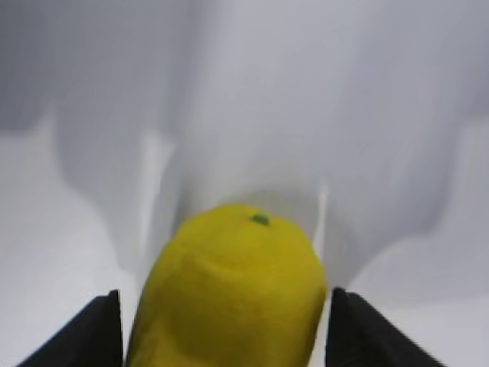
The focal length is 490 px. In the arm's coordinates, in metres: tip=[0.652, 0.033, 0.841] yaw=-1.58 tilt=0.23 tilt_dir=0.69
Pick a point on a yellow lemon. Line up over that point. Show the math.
Yellow lemon: at (220, 344)
Spot straight below the gripper: (222, 327)
Offset right in the picture ≈ 0.002 m
Offset up in the picture ≈ 0.004 m
Picture right, in the arm's axes = (cos(yaw), sin(yaw)) = (cos(-1.58), sin(-1.58)) = (-0.009, -1.000)
Picture up, in the arm's axes = (-sin(yaw), cos(yaw)) = (1.000, -0.009)
Move = offset right × picture right + offset up × picture up = 0.002 × (-0.009, -1.000) + 0.004 × (1.000, -0.009) = (0.004, -0.002) m
Target = tip + move = (0.652, 0.033) + (0.004, -0.002) = (0.656, 0.031) m
Distance to move = √(0.004² + (-0.002)²) = 0.004 m
Lined up to begin with (within 0.02 m)? 0.004 < 0.02, so yes
